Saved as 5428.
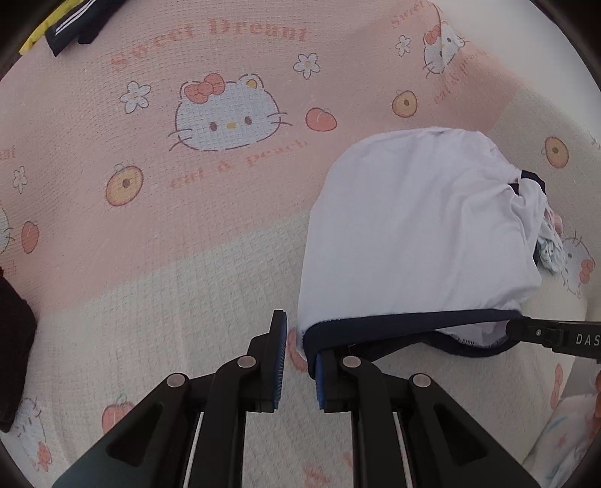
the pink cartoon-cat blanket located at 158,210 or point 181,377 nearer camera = point 181,377
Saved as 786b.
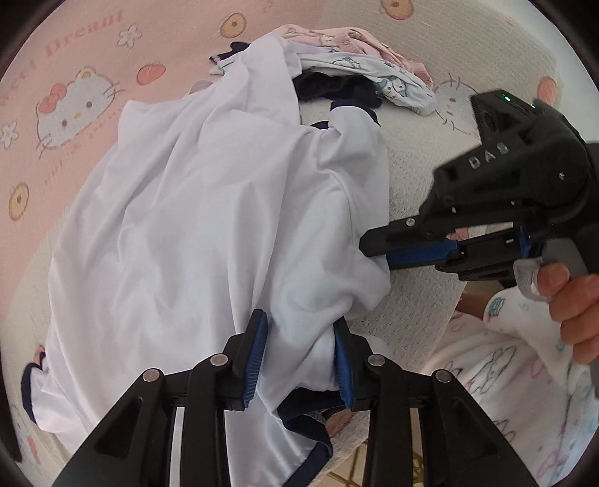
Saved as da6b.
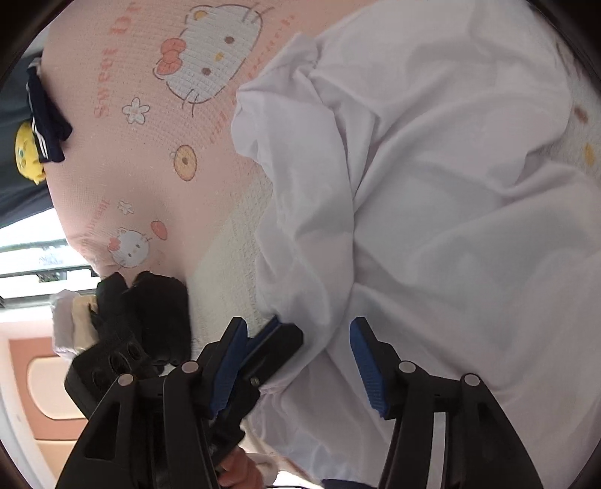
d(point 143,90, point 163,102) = 5.1 centimetres
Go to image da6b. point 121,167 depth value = 34.6 centimetres
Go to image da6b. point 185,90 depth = 23.7 centimetres
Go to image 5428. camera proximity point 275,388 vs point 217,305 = point 275,388
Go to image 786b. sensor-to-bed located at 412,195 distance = 19.8 centimetres
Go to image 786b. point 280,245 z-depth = 13.2 centimetres
